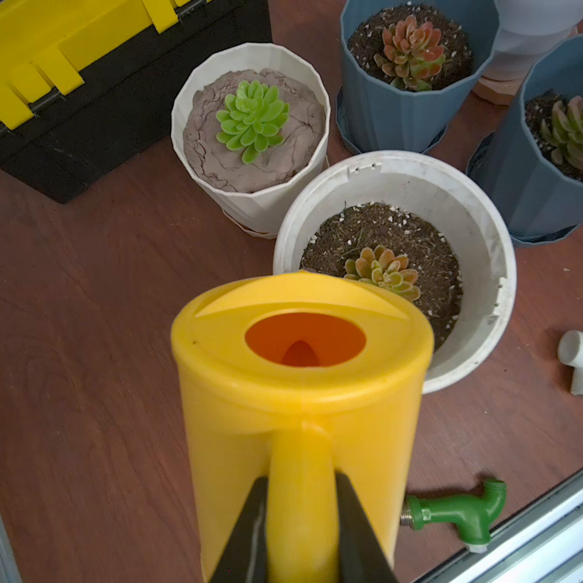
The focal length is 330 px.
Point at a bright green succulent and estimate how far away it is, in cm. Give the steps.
Pixel: (253, 118)
Opposite edges: (226, 145), (278, 96)
Size in the image = sqrt((278 - 226)**2 + (145 - 96)**2) = 71 px
Real size ~ 6.1 cm
Depth = focal length * real size / size in the image = 330 * 6.1 / 71 = 28.4 cm
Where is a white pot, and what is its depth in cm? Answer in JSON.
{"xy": [408, 180], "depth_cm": 26.1}
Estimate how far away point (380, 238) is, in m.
0.283
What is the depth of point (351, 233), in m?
0.285
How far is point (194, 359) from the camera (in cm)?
8.2
